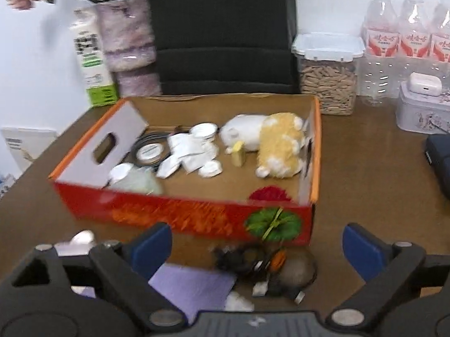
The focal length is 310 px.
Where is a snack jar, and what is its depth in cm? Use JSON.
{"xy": [328, 59], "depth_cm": 46.1}
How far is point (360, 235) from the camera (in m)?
0.12
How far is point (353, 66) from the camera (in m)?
0.47
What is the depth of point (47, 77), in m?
0.77
